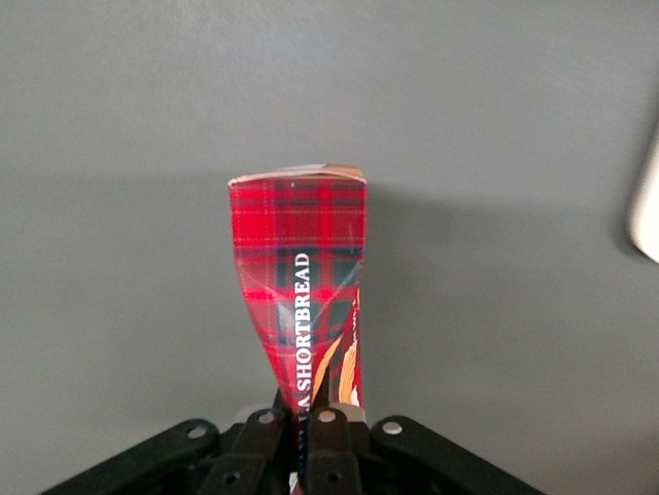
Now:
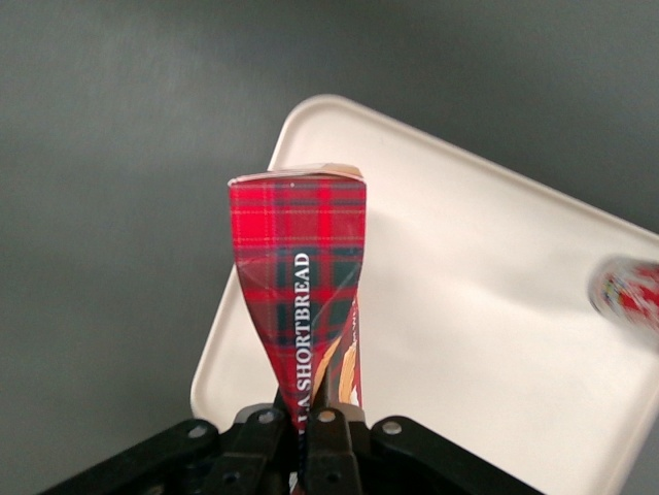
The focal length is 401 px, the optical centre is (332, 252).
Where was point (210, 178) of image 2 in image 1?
out of view
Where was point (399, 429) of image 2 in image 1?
on the gripper
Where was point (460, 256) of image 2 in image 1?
out of view
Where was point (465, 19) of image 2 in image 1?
out of view
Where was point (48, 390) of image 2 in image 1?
[499, 252]
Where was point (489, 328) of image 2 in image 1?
out of view
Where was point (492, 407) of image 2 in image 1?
out of view
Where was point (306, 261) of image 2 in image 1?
moved
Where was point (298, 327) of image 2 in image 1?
moved
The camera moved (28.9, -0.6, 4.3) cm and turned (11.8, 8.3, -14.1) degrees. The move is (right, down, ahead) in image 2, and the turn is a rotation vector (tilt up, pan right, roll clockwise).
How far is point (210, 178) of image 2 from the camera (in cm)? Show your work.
Match in image 1: out of view, so can't triangulate
Depth by eye ≈ 28.5 cm
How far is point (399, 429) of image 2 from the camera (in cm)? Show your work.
Match in image 1: it moves with the camera, so can't triangulate
Depth by eye ≈ 10.6 cm
